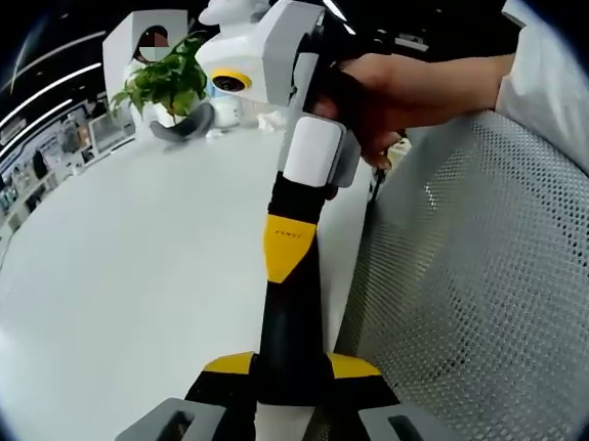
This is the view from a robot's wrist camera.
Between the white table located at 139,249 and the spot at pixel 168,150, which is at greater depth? The spot at pixel 168,150, it's more distant.
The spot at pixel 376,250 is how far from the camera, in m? Its depth is about 0.184 m.
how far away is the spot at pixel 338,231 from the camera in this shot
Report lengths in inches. It's about 8.0 in away.
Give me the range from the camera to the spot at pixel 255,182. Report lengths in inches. That's 11.1 in.
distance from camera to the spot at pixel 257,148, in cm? I'd estimate 38.9 cm.
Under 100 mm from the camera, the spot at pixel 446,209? no
